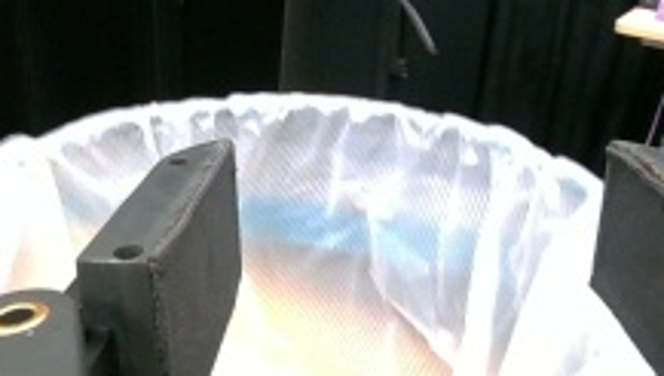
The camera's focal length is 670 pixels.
what depth is the bag at (393, 246) at
Measure in inches. Answer: From the viewpoint of this photo, the bag at (393, 246) is 12.2in away.
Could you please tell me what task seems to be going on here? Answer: The gripper appears to be held open over a lined bin, perhaps to drop something in or pick something out.
Could you work out the distance between the bag at (393, 246) and pixel (29, 322), in inches? Answer: Straight-line distance, the bag at (393, 246) to pixel (29, 322): 9.9in.
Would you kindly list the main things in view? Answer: Gripper jaws, a round container with a translucent white liner, dark curtains, and part of a pale surface.
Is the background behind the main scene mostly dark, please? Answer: Yes, it is mostly black.
